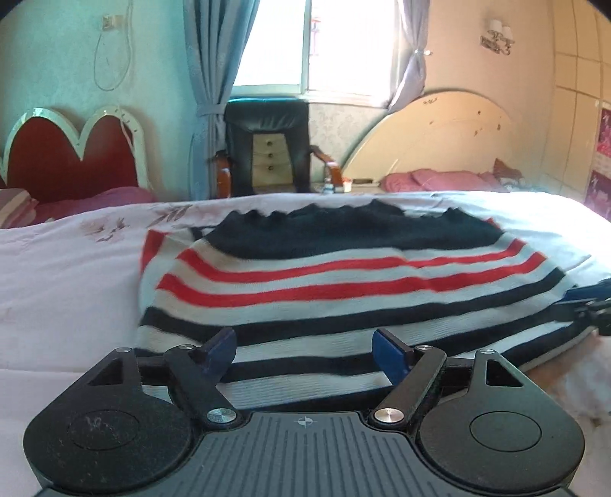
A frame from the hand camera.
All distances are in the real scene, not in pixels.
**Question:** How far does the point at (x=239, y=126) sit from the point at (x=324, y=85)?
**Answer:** Approximately 1.9ft

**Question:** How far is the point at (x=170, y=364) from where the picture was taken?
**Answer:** Approximately 0.3ft

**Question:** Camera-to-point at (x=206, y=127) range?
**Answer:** Approximately 4.1ft

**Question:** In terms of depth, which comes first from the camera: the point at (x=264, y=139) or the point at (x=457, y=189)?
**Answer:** The point at (x=264, y=139)

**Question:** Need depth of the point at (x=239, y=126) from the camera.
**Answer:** Approximately 4.3ft

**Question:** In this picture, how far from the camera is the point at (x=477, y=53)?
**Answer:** Approximately 4.4ft

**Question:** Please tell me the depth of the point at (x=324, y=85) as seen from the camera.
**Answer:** Approximately 4.7ft

